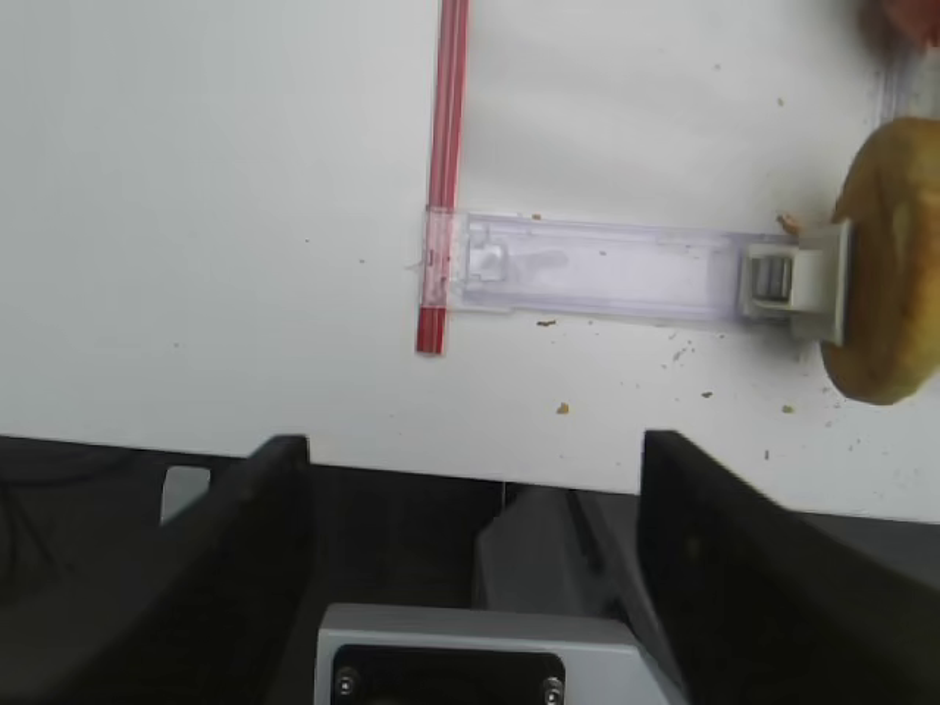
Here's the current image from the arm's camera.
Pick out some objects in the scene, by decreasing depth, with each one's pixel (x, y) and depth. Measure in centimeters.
- clear plastic slide mechanism: [717, 279], 27.6 cm
- red object: [441, 138], 27.5 cm
- brown potato: [890, 194], 20.7 cm

